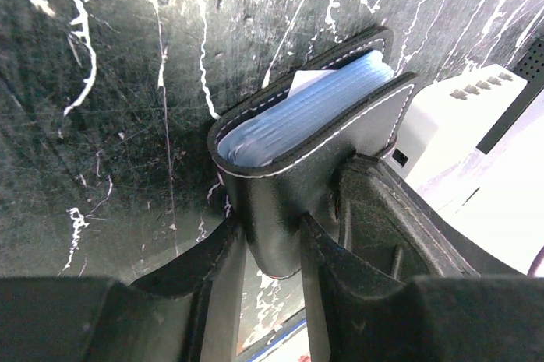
Q: Please report the distance between the fingertips and the card holder @ (281, 190). Reply in plain English.
A: That's about 4.3 cm.
